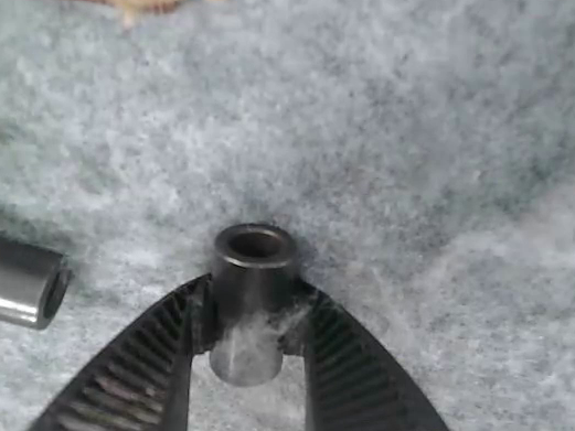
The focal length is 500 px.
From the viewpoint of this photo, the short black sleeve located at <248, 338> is 10.8cm away.
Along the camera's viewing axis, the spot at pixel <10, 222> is 11.5cm out.
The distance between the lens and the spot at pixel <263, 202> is 11.1cm.
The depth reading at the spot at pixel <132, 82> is 10.0cm.
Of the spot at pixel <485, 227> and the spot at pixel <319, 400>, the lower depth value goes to the spot at pixel <319, 400>.
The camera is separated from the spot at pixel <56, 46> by 9.7cm.
